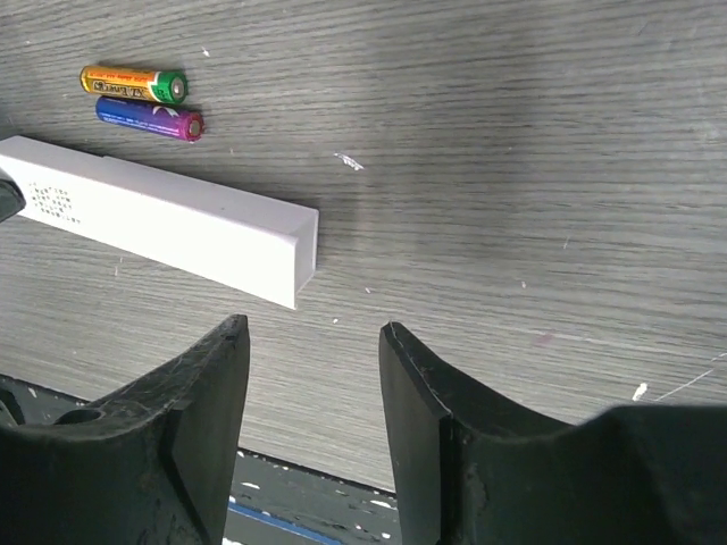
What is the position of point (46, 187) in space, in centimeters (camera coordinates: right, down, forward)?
(-13.1, -3.5, 19.1)

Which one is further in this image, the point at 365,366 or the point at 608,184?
the point at 365,366

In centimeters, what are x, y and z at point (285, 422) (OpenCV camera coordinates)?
(-4.1, 7.9, 25.5)

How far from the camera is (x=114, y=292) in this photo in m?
0.253

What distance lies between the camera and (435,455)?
0.248 ft

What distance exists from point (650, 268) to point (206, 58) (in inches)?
6.11

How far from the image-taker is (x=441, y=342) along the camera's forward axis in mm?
191

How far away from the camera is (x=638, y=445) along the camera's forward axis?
35 millimetres

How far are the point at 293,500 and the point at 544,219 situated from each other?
22.9 centimetres

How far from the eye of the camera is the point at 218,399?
9.9 cm

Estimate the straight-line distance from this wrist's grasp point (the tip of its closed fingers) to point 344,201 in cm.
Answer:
5.0

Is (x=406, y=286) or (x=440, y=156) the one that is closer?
(x=440, y=156)

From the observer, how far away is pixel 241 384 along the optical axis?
131 millimetres

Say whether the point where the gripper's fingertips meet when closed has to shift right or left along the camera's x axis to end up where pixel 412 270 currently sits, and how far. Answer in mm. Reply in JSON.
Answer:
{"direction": "right", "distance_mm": 33}

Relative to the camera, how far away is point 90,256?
0.244 meters

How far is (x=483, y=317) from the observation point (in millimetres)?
178

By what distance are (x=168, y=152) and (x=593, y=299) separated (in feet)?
0.534

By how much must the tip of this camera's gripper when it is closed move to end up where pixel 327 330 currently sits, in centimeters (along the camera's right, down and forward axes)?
(0.0, 0.8, 6.0)

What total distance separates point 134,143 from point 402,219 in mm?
115

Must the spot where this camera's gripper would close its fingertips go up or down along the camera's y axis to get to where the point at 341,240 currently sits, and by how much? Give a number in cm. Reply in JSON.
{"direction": "up", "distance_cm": 2.9}

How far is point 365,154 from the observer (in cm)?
16.2

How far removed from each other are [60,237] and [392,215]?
185 mm

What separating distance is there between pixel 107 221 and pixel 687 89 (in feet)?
0.631

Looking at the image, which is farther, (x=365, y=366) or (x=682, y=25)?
(x=365, y=366)

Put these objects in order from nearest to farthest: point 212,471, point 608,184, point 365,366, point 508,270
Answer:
1. point 212,471
2. point 608,184
3. point 508,270
4. point 365,366

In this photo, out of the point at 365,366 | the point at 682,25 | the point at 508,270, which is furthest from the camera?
the point at 365,366

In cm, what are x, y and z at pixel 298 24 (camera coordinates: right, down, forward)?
(-2.0, -7.5, 14.7)
